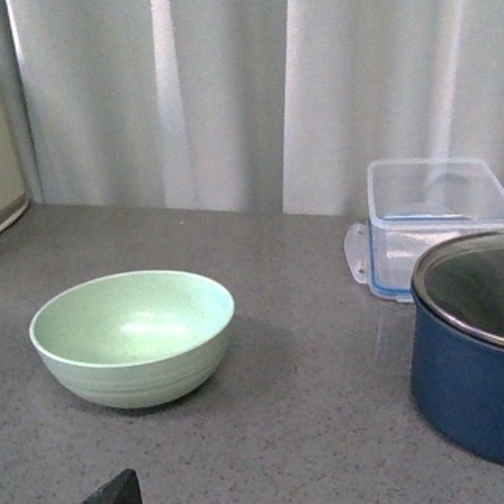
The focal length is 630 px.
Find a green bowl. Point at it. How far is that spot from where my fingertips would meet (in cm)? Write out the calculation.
Where the fingertips would meet: pixel (384, 487), depth ≈ 10.0 cm
Green bowl: pixel (132, 338), depth ≈ 48.3 cm
Ahead = object depth − fingertip depth = 48.3 − 10.0 = 38.3 cm
Right of the fingertips ≈ -16.6 cm
Down from the fingertips ≈ -2.9 cm
Straight-line distance = √(ahead² + right² + down²) = √(38.3² + (-16.6)² + (-2.9)²) = 41.8 cm
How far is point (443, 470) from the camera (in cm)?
37.9
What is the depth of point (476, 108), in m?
0.690
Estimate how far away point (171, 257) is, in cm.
65.4
